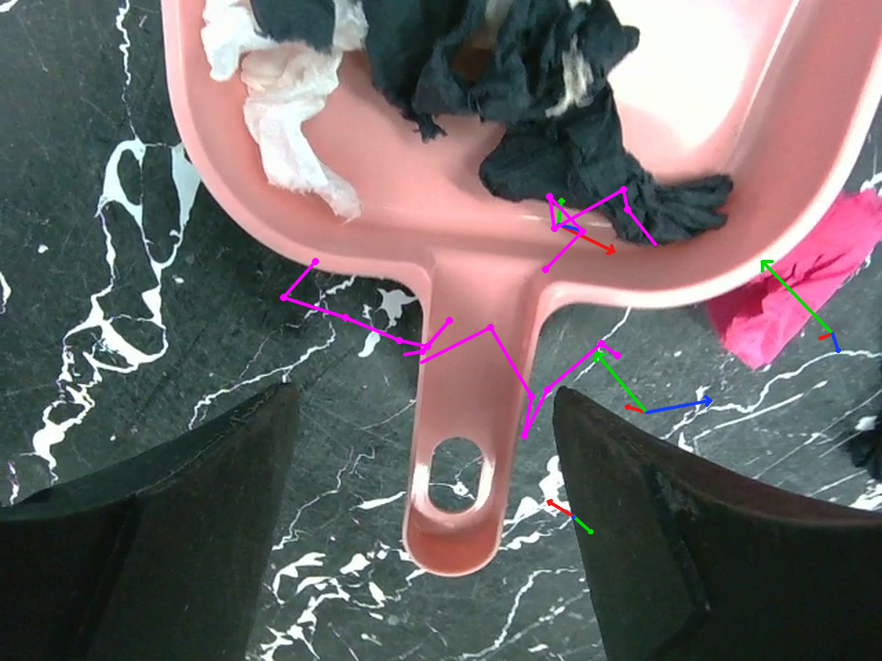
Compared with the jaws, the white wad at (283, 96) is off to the left.
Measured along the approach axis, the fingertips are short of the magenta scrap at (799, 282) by 1.2 cm.
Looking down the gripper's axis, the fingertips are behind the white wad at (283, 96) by 3.4 cm.
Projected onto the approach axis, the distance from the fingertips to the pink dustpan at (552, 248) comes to 2.0 cm.
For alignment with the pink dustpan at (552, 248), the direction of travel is right.
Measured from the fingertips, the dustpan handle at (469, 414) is 1.8 cm away.
